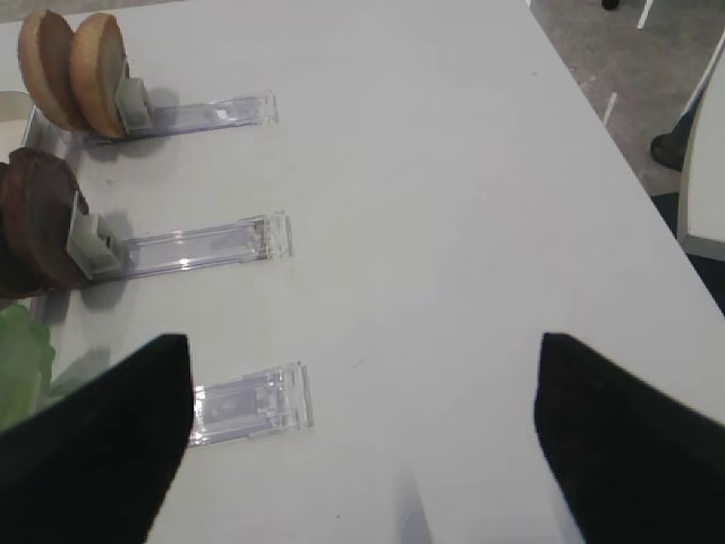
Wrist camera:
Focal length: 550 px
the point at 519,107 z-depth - 484 mm
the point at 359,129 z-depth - 475 mm
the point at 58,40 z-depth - 412 mm
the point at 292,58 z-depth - 540 mm
